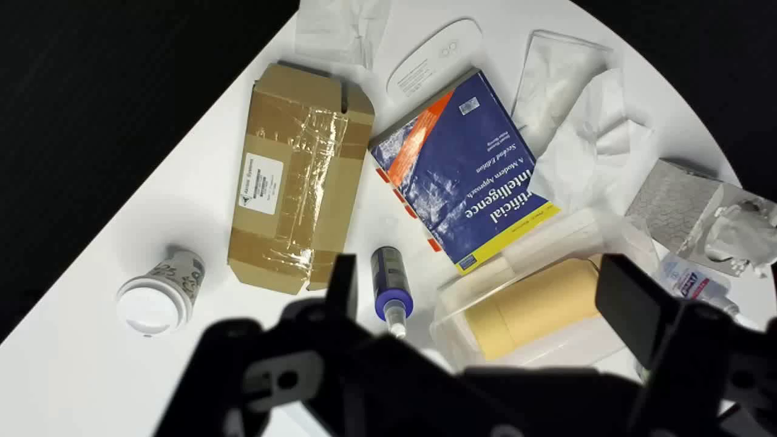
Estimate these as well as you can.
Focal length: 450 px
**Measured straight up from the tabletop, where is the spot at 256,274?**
0.052 metres

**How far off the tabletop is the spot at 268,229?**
0.057 metres

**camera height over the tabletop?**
0.636 metres

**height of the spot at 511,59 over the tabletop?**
0.000 metres

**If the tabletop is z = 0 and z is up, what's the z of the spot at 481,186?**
0.040 metres

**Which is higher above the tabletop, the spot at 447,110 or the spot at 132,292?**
the spot at 132,292

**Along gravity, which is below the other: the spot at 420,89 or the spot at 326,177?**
the spot at 420,89

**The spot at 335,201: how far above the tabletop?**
0.060 metres

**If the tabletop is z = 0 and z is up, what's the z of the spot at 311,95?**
0.044 metres

